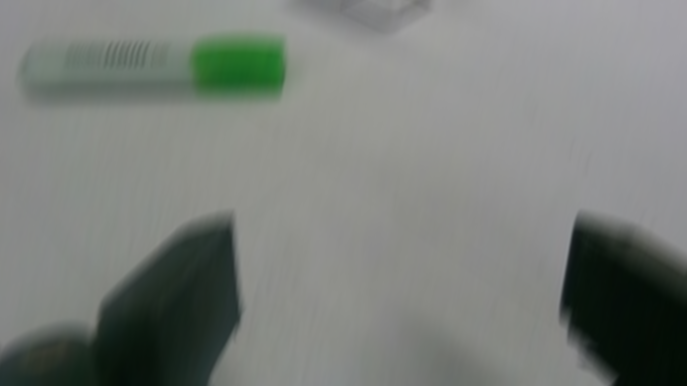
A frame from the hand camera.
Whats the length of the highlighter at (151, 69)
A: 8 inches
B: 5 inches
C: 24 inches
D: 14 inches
B
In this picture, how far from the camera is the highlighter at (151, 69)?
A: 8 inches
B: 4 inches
A
